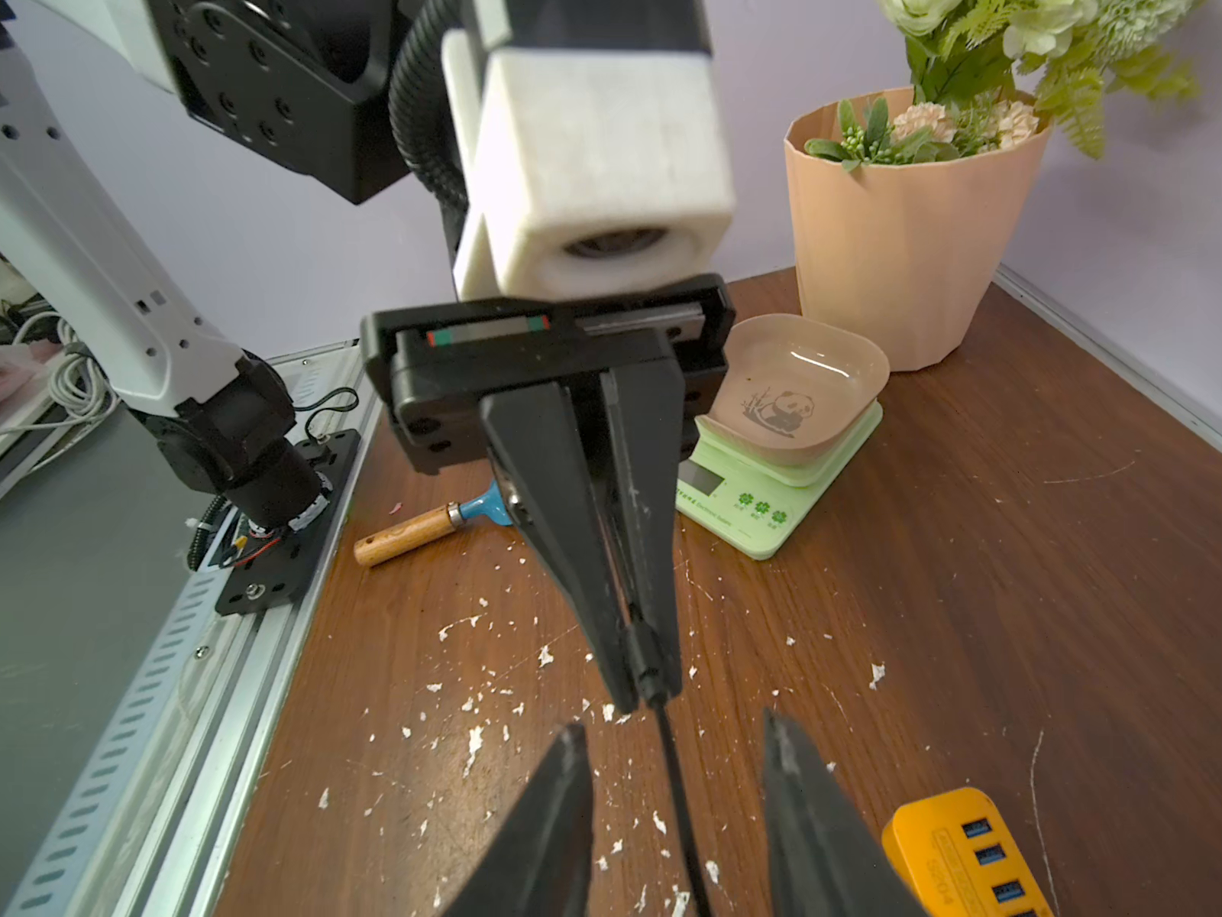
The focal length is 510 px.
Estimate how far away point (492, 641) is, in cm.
37.1
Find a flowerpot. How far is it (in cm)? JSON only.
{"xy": [902, 234], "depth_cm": 38.5}
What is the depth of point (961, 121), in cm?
37.9
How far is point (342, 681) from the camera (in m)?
0.371
